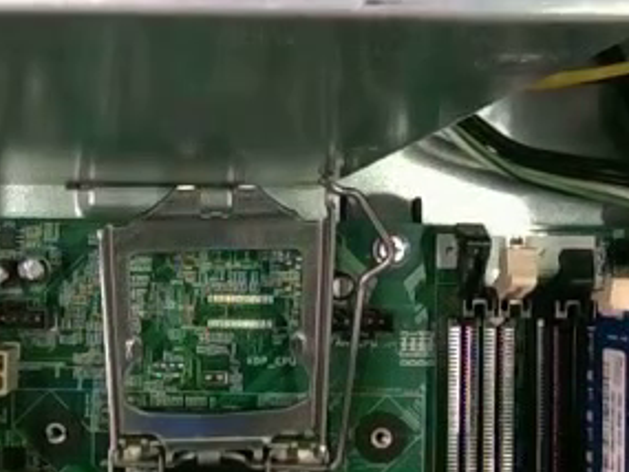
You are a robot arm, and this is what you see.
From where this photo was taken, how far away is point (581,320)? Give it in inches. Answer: approximately 7.9 in
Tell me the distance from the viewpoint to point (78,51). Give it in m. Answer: approximately 0.073 m
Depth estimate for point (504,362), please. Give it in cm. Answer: approximately 20.6 cm
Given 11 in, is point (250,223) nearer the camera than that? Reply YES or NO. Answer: YES
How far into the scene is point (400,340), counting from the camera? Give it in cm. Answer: approximately 20.8 cm
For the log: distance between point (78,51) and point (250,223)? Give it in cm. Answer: approximately 10.4 cm
